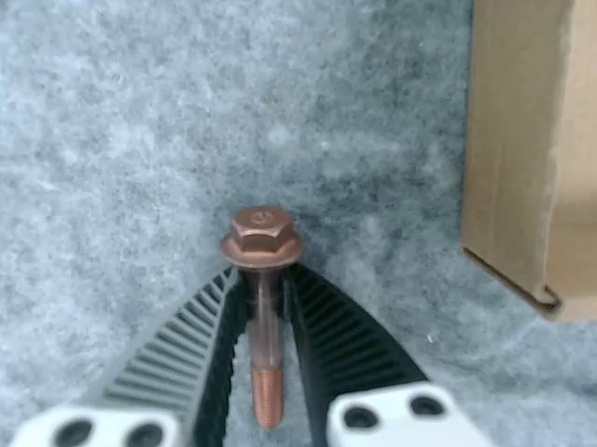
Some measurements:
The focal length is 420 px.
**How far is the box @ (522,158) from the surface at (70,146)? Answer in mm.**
115 millimetres.

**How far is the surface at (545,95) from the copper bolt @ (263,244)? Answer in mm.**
70 millimetres.

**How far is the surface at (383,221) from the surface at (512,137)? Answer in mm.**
42 millimetres.

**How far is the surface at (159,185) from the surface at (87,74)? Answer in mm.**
34 millimetres.

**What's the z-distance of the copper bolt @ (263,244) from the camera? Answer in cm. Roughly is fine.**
11 centimetres.

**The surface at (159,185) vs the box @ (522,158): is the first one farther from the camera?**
Yes.

